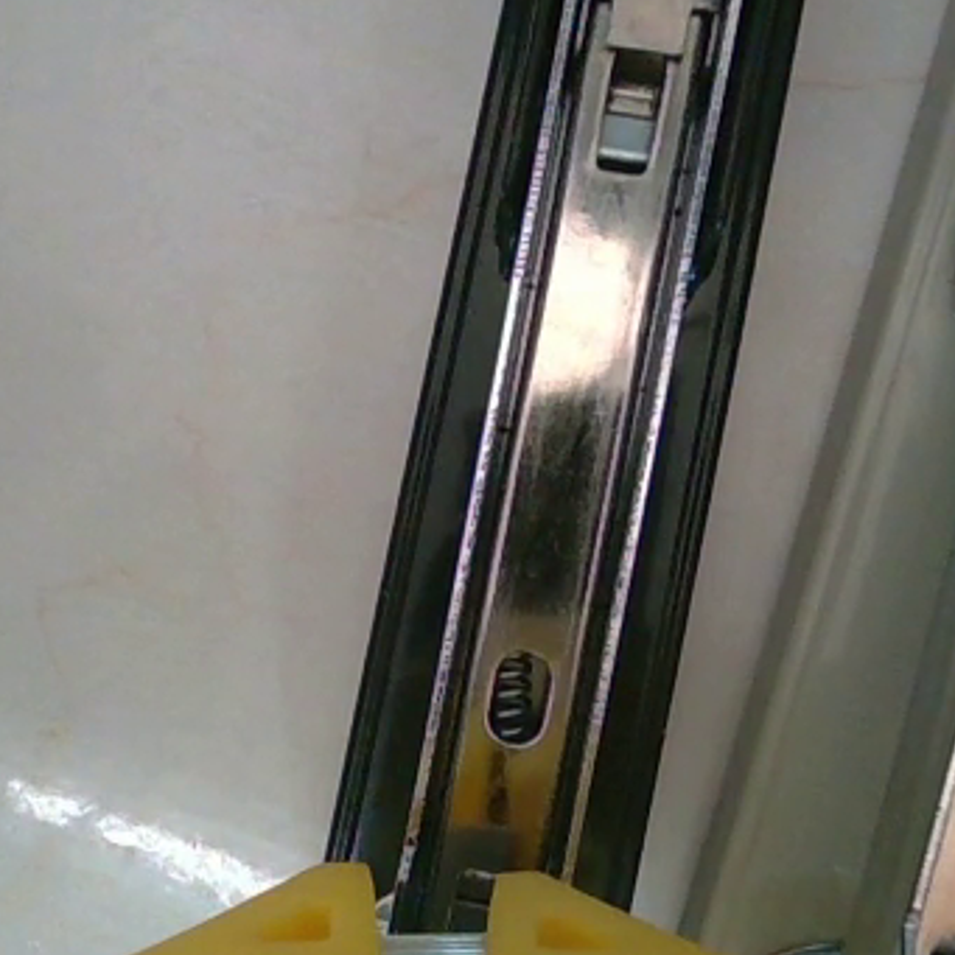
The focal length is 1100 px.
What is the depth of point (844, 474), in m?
0.121
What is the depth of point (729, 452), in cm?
12.7
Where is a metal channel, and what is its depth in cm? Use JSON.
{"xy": [628, 152], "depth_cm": 10.5}
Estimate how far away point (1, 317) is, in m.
0.139
